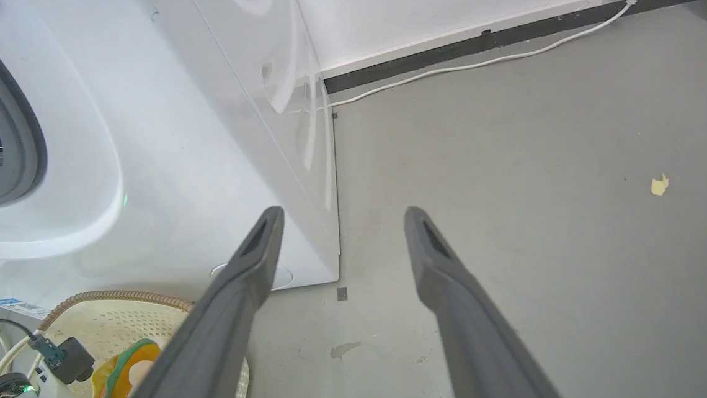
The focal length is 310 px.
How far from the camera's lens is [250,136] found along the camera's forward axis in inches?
11.12

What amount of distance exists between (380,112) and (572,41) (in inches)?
17.51

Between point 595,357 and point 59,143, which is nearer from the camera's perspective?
point 59,143

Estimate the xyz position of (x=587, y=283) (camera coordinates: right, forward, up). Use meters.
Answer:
(0.321, 0.420, -0.116)

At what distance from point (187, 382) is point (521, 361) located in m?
0.068

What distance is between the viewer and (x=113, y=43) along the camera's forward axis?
19.3cm

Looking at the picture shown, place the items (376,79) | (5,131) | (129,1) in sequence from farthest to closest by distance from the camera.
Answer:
1. (376,79)
2. (5,131)
3. (129,1)

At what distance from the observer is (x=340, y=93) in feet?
2.648

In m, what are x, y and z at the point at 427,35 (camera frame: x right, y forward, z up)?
(0.161, 0.700, 0.355)

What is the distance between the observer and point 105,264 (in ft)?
1.269

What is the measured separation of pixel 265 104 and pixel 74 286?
1.389 ft

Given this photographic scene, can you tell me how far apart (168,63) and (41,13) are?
0.245 ft

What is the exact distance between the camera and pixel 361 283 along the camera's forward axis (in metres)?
0.499

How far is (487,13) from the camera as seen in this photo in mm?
673

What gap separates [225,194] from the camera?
0.299m

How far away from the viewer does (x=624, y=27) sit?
2.300 feet

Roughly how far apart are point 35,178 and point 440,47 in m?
0.743

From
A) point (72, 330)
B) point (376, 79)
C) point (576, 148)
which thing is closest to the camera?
point (72, 330)

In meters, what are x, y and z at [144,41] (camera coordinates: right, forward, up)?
(-0.134, 0.195, 0.101)

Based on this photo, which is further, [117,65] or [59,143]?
[59,143]

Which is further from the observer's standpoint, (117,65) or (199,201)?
(199,201)

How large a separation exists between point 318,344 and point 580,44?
820 mm

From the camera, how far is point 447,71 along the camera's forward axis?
0.730 m
